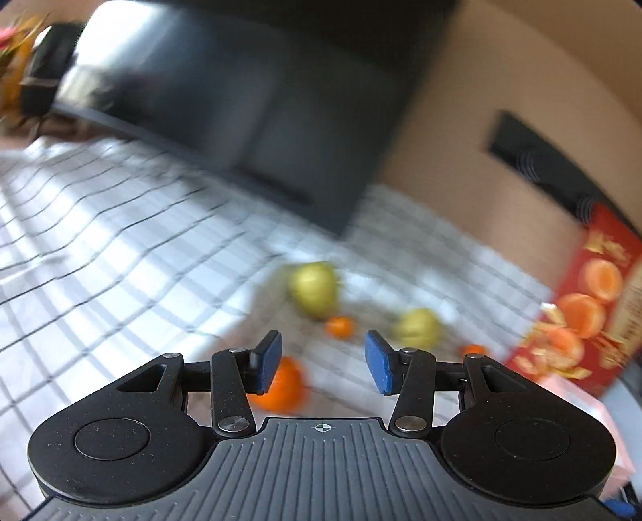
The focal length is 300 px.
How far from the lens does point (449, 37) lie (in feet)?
1.231

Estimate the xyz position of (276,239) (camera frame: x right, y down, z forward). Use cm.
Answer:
(-6.8, -3.8, 43.1)

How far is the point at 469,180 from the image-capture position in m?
0.444

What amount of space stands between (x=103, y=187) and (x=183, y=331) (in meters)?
0.228

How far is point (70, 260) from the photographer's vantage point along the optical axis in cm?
19.8

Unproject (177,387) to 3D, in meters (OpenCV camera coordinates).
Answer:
(-0.042, 0.036, 0.076)

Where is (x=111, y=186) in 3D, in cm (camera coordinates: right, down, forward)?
(-26.0, -9.6, 29.5)

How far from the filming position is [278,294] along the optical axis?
0.336m

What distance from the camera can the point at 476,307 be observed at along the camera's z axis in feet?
1.493

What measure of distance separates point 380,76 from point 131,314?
1.223 feet

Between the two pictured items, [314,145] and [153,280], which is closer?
[153,280]

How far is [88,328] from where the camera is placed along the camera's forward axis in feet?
0.581

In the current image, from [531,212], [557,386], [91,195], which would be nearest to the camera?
[91,195]

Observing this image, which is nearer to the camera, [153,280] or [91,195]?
[153,280]

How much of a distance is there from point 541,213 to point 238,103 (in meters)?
0.518

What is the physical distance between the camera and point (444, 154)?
0.444 m

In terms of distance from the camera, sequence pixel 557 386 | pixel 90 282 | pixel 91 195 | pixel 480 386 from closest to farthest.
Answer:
1. pixel 480 386
2. pixel 90 282
3. pixel 91 195
4. pixel 557 386

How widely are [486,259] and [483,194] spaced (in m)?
0.111

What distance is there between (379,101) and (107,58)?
1.971ft

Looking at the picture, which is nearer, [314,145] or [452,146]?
[314,145]

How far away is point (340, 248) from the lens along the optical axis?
17.63 inches

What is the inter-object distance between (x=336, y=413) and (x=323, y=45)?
0.425m

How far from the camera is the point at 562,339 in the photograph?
1.180ft
